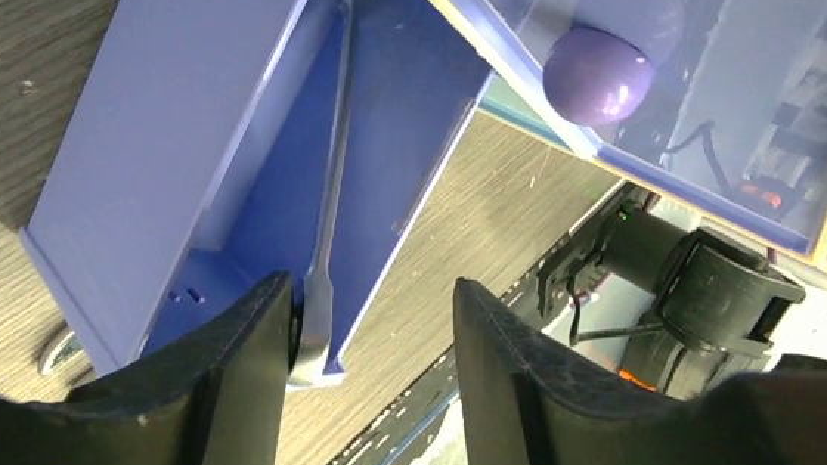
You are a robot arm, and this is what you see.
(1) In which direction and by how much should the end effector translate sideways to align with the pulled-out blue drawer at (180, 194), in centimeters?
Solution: Left: 4.1 cm
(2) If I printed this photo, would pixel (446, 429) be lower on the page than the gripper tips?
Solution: Yes
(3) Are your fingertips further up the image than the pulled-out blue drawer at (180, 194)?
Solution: No
